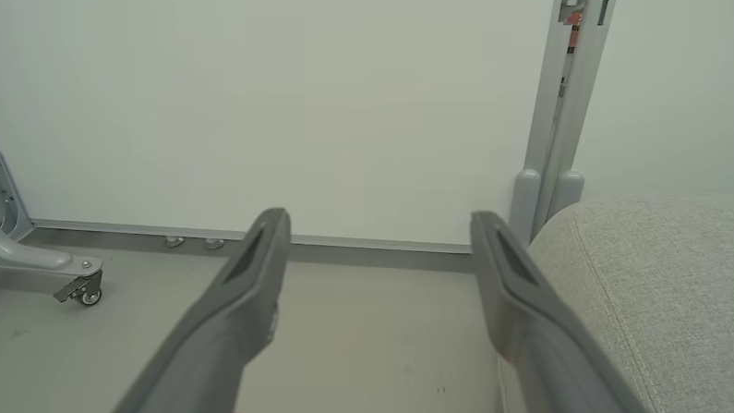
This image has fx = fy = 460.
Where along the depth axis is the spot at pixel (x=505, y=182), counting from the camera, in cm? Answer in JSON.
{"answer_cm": 74.3}
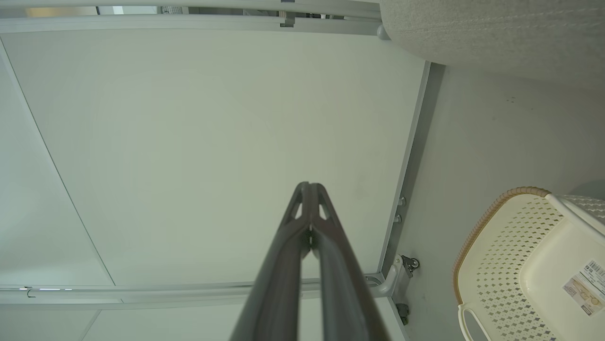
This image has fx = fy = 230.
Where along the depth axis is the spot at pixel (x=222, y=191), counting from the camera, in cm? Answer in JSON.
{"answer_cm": 80.6}
